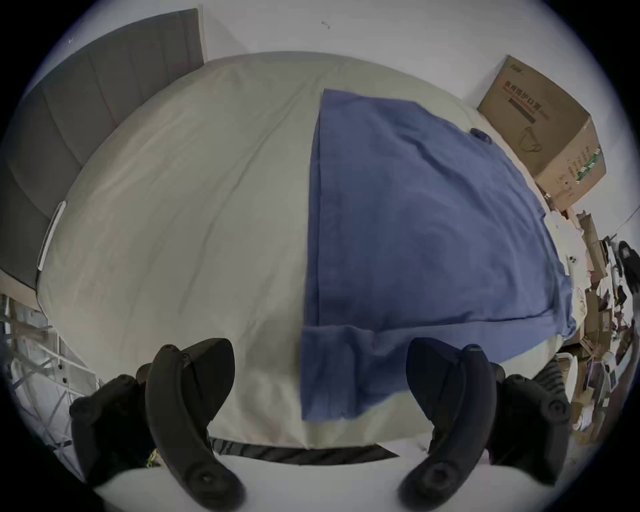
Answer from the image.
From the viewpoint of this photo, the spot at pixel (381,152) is 19.7cm away.
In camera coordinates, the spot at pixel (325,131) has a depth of 20.4cm.
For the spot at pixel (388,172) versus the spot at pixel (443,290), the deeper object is the spot at pixel (388,172).
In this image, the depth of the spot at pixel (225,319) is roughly 11.5cm.
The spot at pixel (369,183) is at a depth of 17.3cm.
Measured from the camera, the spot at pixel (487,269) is 15.2cm away.
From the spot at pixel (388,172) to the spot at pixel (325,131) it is 9.7cm.
